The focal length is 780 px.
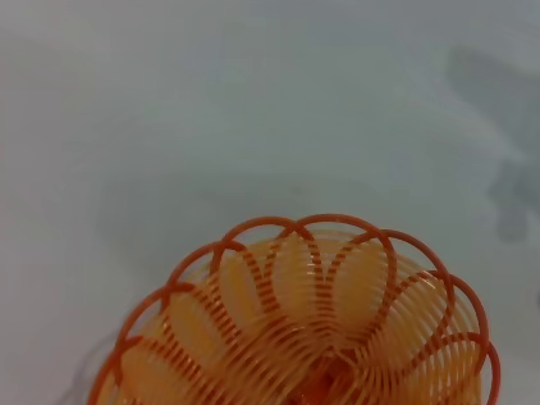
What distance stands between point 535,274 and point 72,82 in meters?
0.260

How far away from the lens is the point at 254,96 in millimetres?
437

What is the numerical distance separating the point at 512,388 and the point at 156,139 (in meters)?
0.212

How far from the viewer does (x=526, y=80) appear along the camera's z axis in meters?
0.514

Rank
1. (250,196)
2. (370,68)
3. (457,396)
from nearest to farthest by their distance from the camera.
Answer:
(457,396) → (250,196) → (370,68)

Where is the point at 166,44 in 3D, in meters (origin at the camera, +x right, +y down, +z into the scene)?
(-0.058, -0.088, 0.447)

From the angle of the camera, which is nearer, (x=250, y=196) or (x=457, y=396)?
(x=457, y=396)

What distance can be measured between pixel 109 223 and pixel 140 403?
0.348ft

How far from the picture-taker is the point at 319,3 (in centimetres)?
50.9

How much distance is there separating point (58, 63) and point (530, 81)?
29.7 centimetres

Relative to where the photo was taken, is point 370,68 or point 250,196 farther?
point 370,68

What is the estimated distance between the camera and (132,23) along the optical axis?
1.480 ft

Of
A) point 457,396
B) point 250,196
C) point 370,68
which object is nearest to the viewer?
point 457,396

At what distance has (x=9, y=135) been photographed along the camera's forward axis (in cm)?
37.9

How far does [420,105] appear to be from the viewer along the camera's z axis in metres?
0.469

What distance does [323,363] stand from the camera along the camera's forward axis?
12.75 inches

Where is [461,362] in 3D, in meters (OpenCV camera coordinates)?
(0.080, 0.067, 0.322)

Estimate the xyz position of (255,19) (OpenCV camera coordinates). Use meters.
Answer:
(-0.009, -0.110, 0.481)

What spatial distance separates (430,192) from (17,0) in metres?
0.248

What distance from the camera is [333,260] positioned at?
34.1cm

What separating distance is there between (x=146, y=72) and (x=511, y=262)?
0.719ft

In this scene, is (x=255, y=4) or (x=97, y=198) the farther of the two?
(x=255, y=4)

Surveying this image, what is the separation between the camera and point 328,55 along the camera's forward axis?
1.566ft
